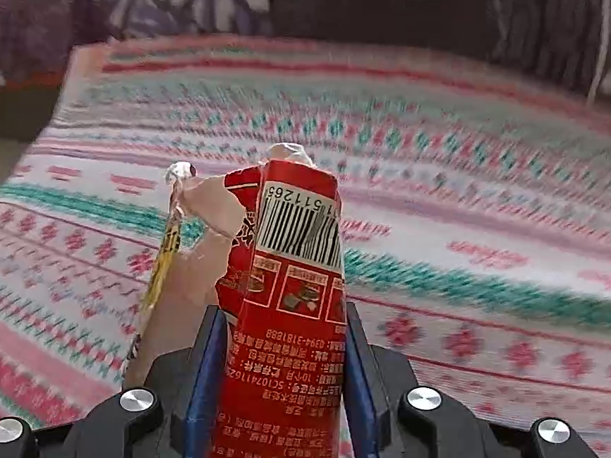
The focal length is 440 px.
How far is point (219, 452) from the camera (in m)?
0.087
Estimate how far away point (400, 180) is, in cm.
23.7
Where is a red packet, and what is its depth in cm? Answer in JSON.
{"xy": [281, 392], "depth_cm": 9.2}
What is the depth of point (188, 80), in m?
0.346
